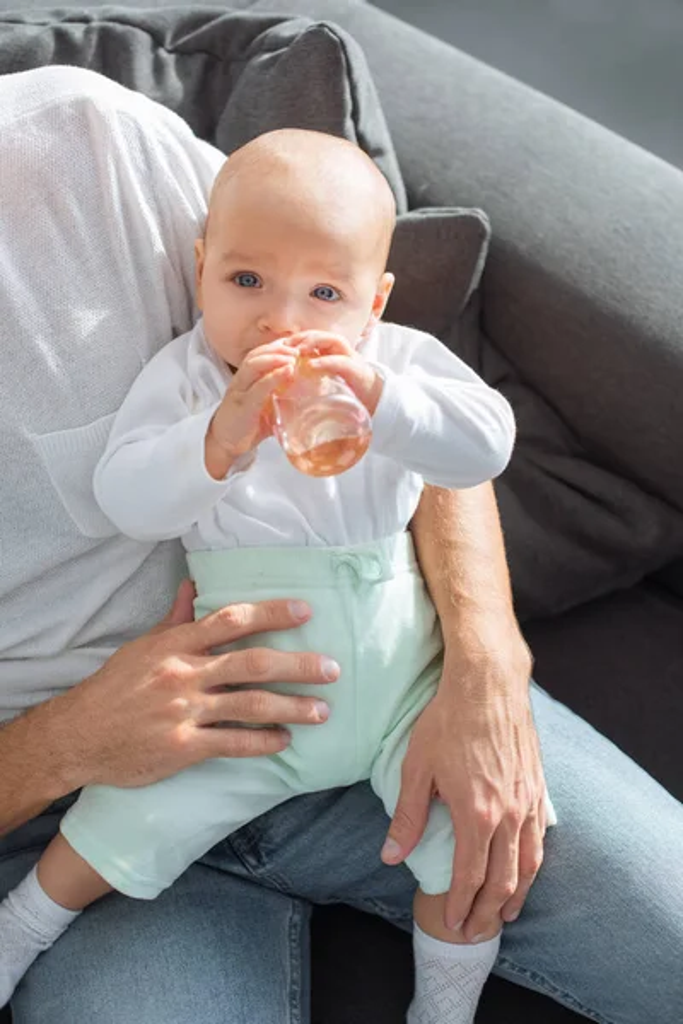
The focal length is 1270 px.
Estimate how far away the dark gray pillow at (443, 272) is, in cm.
148.1
